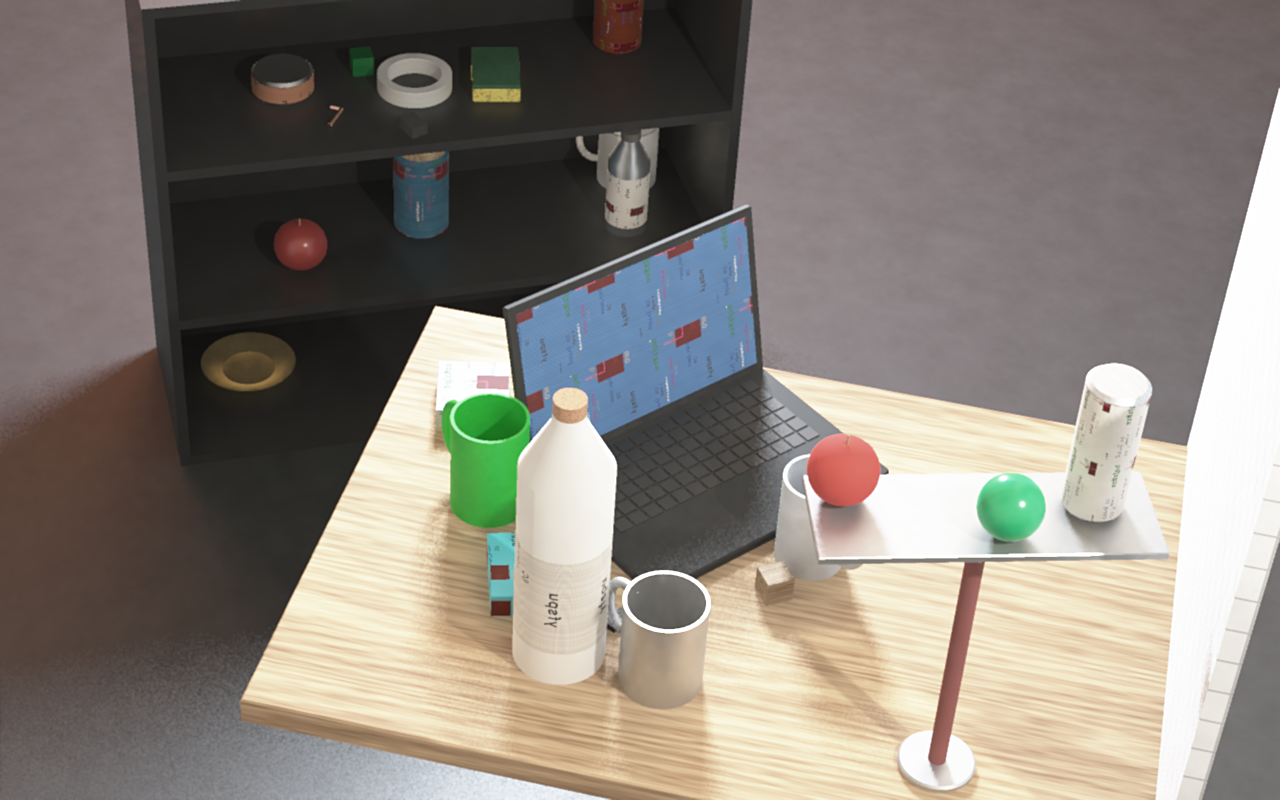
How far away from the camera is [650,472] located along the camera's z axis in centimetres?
252.4

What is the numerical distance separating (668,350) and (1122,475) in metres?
0.67

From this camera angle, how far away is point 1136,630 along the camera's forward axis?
240.2 centimetres

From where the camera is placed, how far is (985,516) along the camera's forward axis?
2006mm

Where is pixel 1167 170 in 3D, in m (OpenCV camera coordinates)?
(0.920, -0.400, 4.301)

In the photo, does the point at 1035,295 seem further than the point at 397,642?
Yes

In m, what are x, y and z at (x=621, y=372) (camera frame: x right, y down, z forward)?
(-0.019, -0.028, 2.540)

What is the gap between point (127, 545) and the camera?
11.279 ft

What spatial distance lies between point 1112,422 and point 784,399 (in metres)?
0.69

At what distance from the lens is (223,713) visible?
3.21 metres

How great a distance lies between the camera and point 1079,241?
4.12m

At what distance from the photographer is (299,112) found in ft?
11.07

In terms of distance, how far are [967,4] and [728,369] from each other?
2253 mm

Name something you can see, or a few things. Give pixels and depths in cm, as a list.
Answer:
- can [1105,442]: 199.4 cm
- cube [774,583]: 238.5 cm

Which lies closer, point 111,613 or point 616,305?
point 616,305

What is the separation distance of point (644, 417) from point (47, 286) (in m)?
1.61

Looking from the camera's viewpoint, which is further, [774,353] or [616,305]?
[774,353]

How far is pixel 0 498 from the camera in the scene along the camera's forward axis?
349.8 cm
